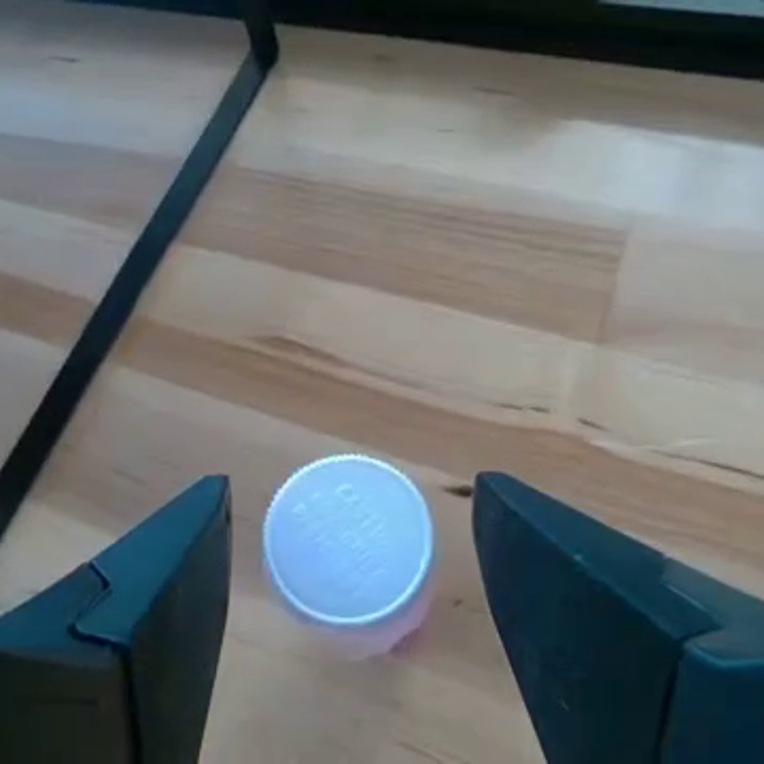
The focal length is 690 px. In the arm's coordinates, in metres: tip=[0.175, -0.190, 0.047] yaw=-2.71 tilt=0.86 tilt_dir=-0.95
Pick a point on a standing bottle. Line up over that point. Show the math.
Standing bottle: pixel (349, 540)
Going straight down, the gripper lands at: (365, 499)
Gap right in the image ≈ -0.003 m
Gap up in the image ≈ -0.006 m
Image right, in the arm's axes = (cos(yaw), sin(yaw)) = (cos(-2.71), sin(-2.71)) = (-0.908, -0.418)
Image up, in the arm's axes = (-sin(yaw), cos(yaw)) = (0.418, -0.908)
Move = gap right × image right + gap up × image up = -0.003 × (-0.908, -0.418) + (-0.006) × (0.418, -0.908) = (0.000, 0.007) m
New position = tip + move = (0.175, -0.190) + (0.000, 0.007) = (0.175, -0.183) m
Distance to move = √(0.000² + 0.007²) = 0.007 m
Lined up before moving (within 0.02 m)? 0.007 < 0.02, so yes
